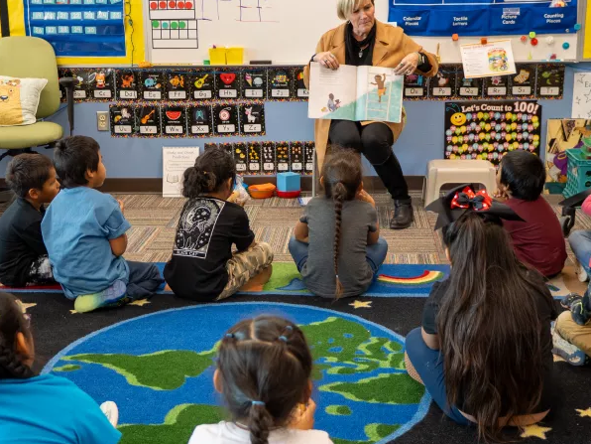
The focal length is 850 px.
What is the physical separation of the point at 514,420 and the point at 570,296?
977 mm

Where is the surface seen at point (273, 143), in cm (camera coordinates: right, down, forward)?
(-14, -50, 539)

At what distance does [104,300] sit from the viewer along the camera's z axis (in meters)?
3.41

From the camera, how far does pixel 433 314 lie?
2381 millimetres

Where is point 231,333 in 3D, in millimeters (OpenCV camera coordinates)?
(-117, 204, 1566)

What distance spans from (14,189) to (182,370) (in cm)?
119

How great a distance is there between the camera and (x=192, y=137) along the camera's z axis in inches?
214

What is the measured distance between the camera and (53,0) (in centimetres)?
521

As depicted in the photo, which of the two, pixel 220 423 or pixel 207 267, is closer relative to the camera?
pixel 220 423

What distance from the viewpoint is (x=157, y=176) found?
5.51 metres

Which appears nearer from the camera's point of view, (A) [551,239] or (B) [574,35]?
(A) [551,239]

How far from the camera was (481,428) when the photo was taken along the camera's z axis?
231 centimetres

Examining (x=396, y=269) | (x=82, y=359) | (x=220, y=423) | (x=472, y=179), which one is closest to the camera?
(x=220, y=423)

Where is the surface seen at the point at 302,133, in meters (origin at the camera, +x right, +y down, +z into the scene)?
(0.05, -0.56, 5.36)

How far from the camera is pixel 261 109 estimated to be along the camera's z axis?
534 cm

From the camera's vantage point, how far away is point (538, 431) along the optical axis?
237 cm

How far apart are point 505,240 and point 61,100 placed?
3.80m

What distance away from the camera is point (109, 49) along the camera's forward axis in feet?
17.3

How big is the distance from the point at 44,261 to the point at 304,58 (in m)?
2.20

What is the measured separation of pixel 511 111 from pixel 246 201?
1.74 meters

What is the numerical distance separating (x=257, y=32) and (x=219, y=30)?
0.23 metres

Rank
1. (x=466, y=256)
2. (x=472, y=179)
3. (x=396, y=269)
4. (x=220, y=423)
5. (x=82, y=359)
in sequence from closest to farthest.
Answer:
(x=220, y=423) → (x=466, y=256) → (x=82, y=359) → (x=396, y=269) → (x=472, y=179)

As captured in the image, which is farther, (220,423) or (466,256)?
(466,256)
